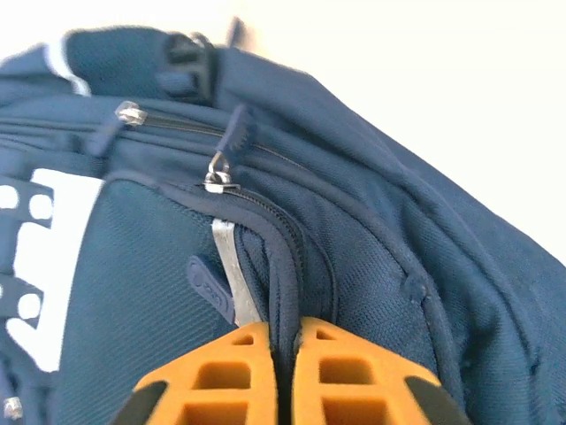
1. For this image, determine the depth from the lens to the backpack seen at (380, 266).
About 0.109m.
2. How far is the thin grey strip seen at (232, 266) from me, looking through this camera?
Maybe 0.101m.
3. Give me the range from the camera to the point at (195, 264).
Looks like 0.112m.
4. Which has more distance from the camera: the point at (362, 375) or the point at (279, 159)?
My answer is the point at (279, 159).
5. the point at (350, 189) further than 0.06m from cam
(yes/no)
Yes.
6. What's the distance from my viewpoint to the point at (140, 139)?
The point at (140, 139) sits about 0.144m away.
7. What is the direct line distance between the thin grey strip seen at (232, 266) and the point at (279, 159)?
Roughly 0.045m in a straight line.
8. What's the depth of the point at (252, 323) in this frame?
Somewhere near 0.089m.
